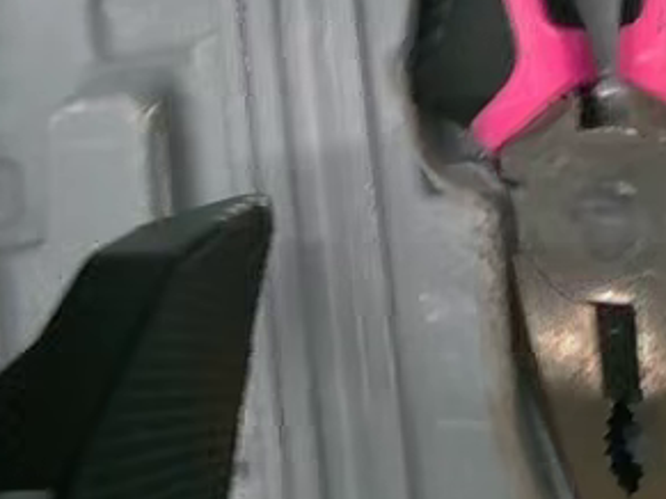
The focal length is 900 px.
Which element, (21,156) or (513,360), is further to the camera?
(21,156)

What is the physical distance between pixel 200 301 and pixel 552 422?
0.051 m

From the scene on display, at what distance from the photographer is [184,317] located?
0.079m

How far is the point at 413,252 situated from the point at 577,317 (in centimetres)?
2.3

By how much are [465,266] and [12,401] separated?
0.062m

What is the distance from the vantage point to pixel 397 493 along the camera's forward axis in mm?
120

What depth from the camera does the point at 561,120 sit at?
4.19 inches

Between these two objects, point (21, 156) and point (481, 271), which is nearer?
point (481, 271)

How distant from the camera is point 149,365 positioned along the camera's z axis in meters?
0.073

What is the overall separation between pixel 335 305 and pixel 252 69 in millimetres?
33

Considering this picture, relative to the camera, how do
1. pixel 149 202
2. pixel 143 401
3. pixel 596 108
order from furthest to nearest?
pixel 149 202
pixel 596 108
pixel 143 401

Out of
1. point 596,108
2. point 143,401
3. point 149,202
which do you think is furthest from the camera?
point 149,202

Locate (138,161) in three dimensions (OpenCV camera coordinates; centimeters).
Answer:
(-2.6, -1.2, 12.8)

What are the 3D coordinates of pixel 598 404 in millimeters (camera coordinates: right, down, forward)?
(32, 19, 109)

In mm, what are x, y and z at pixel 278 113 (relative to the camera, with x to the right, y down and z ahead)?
(-7, -18, 120)

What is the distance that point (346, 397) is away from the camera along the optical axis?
0.119 meters

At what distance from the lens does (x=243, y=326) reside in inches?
3.73

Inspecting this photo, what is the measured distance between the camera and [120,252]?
8.4 centimetres

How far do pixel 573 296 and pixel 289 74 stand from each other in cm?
4.7

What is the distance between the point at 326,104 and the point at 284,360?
3.3 cm

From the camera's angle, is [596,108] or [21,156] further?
[21,156]

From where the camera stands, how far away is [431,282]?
0.118 m

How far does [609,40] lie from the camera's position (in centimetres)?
11.5
